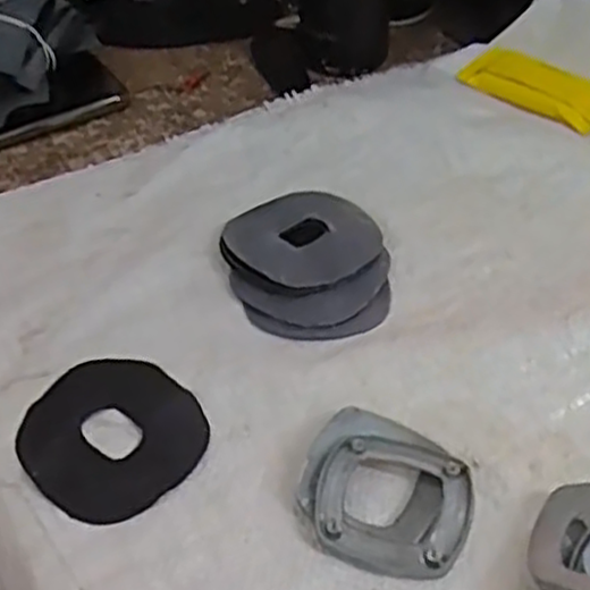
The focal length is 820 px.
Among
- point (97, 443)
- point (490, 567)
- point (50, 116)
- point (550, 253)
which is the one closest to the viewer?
point (490, 567)

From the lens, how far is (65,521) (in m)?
0.340

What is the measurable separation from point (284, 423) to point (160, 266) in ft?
0.416

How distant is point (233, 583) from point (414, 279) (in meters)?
0.197

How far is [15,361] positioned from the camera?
15.70 inches

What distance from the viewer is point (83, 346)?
15.93 inches

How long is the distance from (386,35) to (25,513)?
0.441m

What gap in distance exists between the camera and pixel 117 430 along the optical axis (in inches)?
14.61

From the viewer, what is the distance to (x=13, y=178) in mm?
512

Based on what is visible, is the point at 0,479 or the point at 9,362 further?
the point at 9,362

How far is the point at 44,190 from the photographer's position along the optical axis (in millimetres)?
499

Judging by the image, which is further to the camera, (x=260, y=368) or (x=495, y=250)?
(x=495, y=250)

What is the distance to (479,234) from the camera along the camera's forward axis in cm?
47.7

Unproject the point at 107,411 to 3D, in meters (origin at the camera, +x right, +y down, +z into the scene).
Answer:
(-0.086, 0.053, 0.376)

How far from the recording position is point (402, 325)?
42.0 centimetres

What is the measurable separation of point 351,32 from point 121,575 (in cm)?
41.7

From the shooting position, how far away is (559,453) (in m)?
0.368

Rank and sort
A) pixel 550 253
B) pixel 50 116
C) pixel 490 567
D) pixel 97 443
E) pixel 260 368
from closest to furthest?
pixel 490 567
pixel 97 443
pixel 260 368
pixel 550 253
pixel 50 116

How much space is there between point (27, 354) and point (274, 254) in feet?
0.449

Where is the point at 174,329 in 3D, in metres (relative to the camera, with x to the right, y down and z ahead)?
(-0.062, 0.018, 0.418)

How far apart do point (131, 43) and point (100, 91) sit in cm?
8.3

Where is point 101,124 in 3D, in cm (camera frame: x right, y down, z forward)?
(-13.2, -11.7, 55.7)
